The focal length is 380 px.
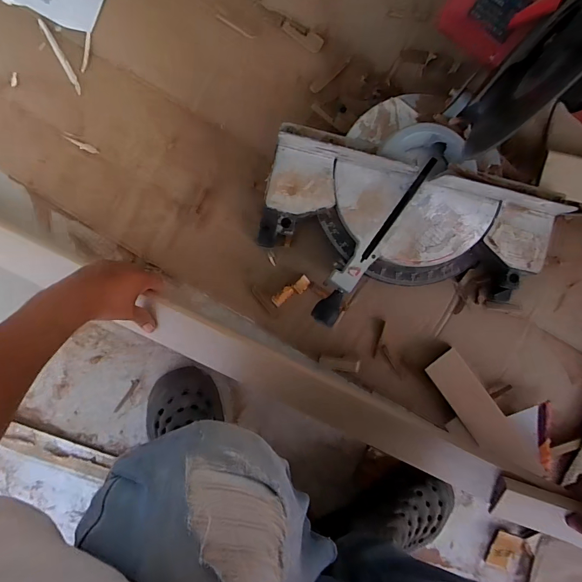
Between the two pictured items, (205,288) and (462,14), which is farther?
(205,288)

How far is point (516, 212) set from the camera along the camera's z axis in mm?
565

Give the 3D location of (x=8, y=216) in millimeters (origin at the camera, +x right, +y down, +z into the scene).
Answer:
(-451, -119, 600)

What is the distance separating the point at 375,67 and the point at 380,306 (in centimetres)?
38.7

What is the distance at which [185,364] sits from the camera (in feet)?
2.071

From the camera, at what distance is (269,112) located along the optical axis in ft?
1.943

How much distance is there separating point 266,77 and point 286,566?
61.6 centimetres

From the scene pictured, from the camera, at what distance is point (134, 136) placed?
59.8 cm

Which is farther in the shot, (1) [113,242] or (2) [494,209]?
(1) [113,242]

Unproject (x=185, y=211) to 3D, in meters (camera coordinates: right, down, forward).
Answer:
(-0.172, -0.130, 0.617)

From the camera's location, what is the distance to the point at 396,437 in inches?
20.68

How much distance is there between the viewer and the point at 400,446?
526mm

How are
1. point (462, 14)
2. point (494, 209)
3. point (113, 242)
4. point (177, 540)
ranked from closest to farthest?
point (177, 540)
point (462, 14)
point (494, 209)
point (113, 242)

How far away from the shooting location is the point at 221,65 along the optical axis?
0.591m

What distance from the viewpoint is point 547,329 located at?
63.7 centimetres

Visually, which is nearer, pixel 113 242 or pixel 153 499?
pixel 153 499

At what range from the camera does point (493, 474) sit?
519 millimetres

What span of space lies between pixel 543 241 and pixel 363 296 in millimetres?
281

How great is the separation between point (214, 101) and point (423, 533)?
0.750 meters

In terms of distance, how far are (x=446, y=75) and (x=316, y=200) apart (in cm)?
28.9

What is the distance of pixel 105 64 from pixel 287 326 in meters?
0.503

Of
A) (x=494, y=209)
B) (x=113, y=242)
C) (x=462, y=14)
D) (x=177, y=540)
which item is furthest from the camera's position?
(x=113, y=242)

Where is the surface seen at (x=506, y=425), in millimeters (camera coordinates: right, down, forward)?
(345, 216, 603)
